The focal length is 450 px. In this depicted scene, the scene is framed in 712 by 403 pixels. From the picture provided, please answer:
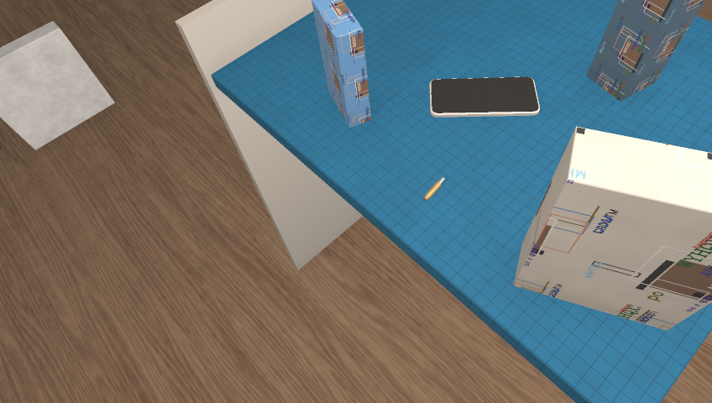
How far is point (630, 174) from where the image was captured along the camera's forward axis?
0.349 meters

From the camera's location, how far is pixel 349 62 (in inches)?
23.16

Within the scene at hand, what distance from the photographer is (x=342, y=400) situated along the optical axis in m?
1.227

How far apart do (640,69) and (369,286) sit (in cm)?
96.0

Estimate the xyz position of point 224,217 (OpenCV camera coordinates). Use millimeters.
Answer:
(-460, 57, 1585)

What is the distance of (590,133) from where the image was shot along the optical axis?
37.4cm

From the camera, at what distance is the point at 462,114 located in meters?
0.672

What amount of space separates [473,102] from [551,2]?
0.294 metres

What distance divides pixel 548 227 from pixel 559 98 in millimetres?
348

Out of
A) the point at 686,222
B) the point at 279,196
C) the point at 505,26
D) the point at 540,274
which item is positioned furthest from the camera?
the point at 279,196

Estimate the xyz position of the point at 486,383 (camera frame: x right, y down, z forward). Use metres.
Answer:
(0.351, 0.488, 1.216)

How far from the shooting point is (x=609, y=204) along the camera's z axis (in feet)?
1.170

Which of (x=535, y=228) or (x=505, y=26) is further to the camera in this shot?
(x=505, y=26)

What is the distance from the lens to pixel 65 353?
1.371 m

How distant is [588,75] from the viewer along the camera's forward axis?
0.695m

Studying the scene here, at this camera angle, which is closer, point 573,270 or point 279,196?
point 573,270

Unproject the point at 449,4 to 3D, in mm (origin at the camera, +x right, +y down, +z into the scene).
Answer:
(171, -360, 828)

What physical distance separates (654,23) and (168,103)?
181.1 centimetres

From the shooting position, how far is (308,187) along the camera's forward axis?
47.42 inches

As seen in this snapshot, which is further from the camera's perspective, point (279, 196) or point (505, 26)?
point (279, 196)

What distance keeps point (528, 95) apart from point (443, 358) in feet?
2.735

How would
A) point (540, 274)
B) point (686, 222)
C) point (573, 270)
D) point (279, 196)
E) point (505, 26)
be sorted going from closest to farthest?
point (686, 222)
point (573, 270)
point (540, 274)
point (505, 26)
point (279, 196)

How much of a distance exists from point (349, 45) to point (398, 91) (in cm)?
17.1
